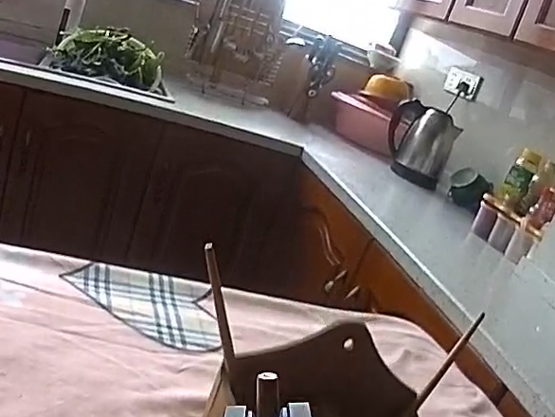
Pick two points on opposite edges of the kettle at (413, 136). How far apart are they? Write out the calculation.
Real size ≈ 20.0 cm
Endpoints: (388, 125), (449, 154)
Apparent size = sqrt((449 - 388)^2 + (154 - 125)^2) = 68 px
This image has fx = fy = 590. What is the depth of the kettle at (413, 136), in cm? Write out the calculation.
Depth = focal length * real size / apparent size = 590 * 20.0 / 68 = 173.5 cm
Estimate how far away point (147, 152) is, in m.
1.408
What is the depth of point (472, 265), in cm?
108.4
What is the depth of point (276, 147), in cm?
147.9
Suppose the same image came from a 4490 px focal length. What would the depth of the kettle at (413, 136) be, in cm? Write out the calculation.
Depth = focal length * real size / apparent size = 4490 * 20.0 / 68 = 1320.6 cm
